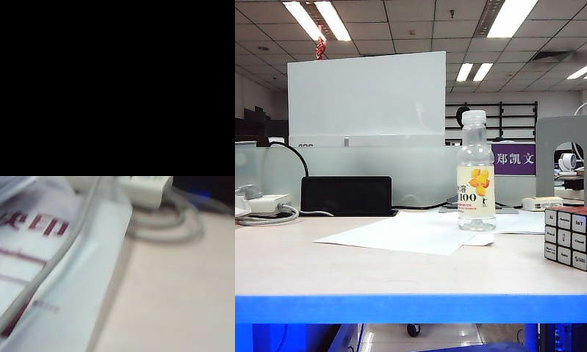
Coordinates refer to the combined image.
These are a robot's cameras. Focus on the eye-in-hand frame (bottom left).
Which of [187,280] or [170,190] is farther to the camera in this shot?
[170,190]

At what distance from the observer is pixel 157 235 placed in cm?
45.4

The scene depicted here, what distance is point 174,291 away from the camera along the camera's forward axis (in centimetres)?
36.5

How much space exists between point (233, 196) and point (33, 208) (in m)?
0.351

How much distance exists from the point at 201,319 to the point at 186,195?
28.1cm

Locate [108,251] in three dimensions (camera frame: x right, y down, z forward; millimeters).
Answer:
(-9, -13, 371)

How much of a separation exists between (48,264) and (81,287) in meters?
0.035

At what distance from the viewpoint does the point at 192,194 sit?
600mm

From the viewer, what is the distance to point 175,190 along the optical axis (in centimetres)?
58.1

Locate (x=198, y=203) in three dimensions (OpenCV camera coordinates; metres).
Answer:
(0.122, -0.092, 0.552)

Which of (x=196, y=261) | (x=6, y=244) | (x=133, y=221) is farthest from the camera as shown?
(x=133, y=221)

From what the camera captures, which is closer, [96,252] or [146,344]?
[146,344]

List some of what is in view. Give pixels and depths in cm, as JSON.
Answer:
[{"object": "power strip", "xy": [146, 187], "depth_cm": 48.5}]

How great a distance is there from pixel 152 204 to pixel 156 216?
16mm

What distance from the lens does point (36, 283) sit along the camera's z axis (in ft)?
1.004

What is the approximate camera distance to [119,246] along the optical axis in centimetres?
38.4

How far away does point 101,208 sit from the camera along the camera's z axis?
427 millimetres

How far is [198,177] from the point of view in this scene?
606mm
